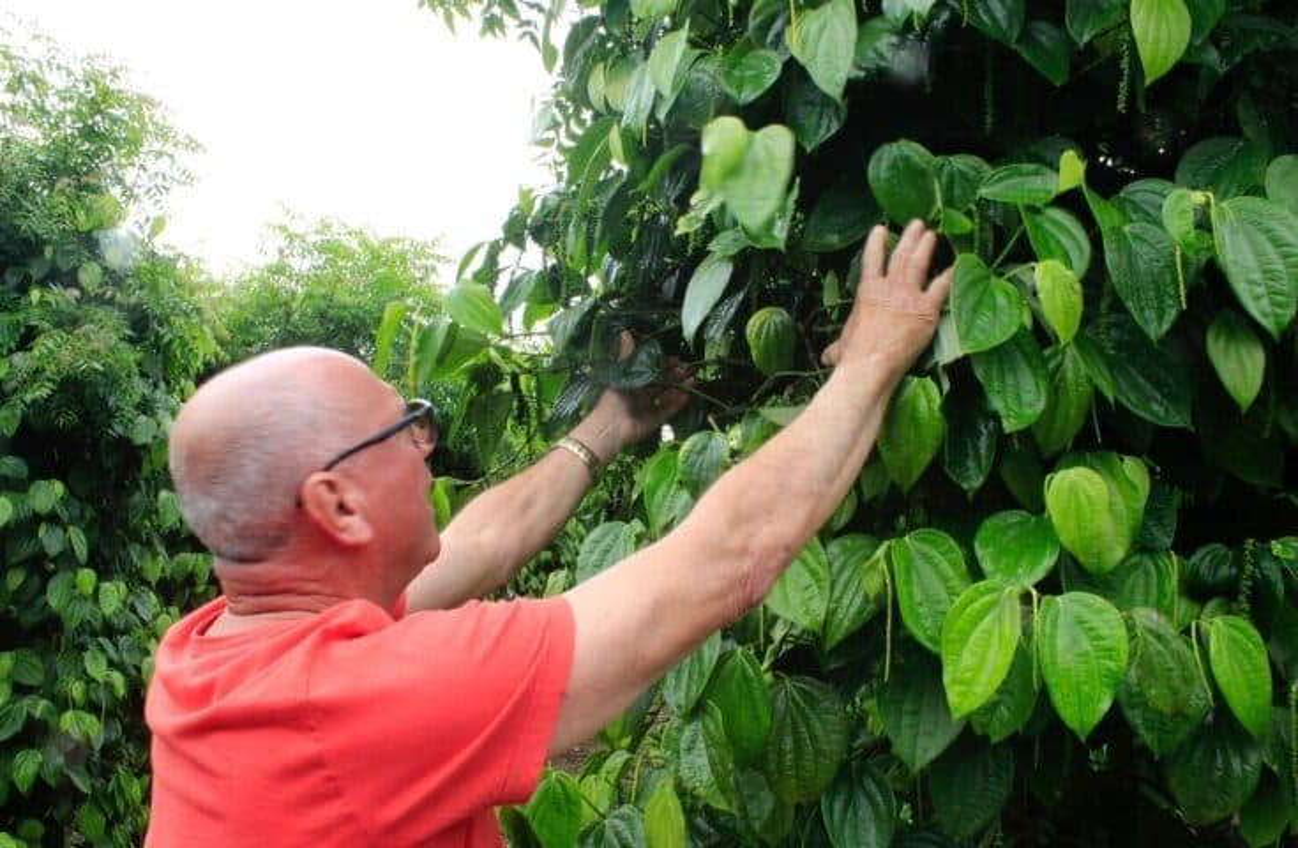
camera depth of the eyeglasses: 1.60 m
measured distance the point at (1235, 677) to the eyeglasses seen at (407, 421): 0.74 m
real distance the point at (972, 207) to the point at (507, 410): 0.66 m
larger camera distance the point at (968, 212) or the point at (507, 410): the point at (507, 410)
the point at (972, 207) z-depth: 1.58 m
